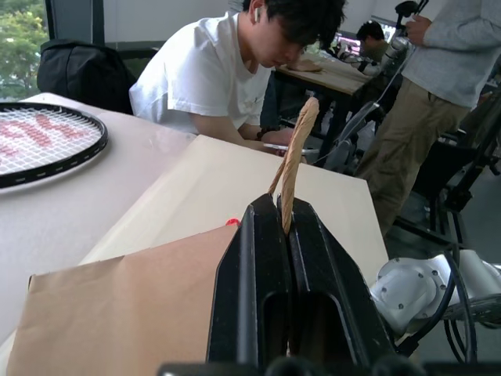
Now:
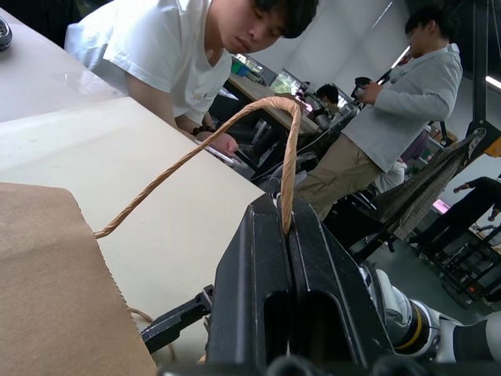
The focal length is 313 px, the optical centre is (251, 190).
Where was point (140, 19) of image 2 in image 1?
[184, 64]
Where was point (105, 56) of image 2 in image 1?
[169, 107]
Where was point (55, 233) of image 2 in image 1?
hidden
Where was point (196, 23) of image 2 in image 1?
[230, 46]
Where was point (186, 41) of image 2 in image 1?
[226, 64]
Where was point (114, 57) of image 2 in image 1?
[176, 104]
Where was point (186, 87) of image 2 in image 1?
[238, 101]
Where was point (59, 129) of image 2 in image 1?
[168, 191]
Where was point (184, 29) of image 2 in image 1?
[220, 55]
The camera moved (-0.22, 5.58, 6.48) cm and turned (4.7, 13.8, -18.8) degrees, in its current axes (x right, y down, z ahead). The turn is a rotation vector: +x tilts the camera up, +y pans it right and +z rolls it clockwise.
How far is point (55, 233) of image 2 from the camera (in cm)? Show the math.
Match in image 1: hidden, so can't triangulate
Depth ≈ 15.7 cm
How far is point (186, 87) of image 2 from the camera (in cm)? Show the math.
Match in image 1: (238, 101)
Lens distortion: small
With the camera's turn undone = (238, 101) rotated by (-4.7, -13.8, 18.8) degrees = (189, 114)
Disparity in y = 114 − 87 = 27 px
Pixels from centre = 114 − 190 = -76 px
Depth = (focal length × move down − pixels from centre × move ahead) / disparity = (313 × 5.58 − (-76) × 6.48) / 27 = (1746.54 − (-492.48)) / 27 = 2239.02 / 27 = 82.9 cm
